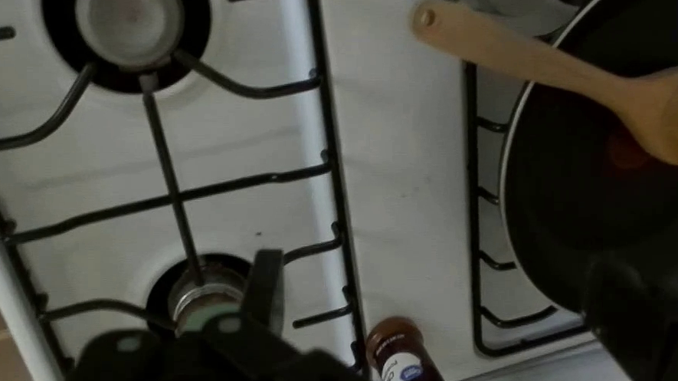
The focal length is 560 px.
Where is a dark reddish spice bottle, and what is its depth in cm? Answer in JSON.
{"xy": [397, 354], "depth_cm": 44.0}
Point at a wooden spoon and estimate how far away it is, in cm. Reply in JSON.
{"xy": [669, 105], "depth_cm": 37.6}
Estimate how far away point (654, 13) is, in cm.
36.6
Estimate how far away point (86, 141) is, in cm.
37.8
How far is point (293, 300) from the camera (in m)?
0.461
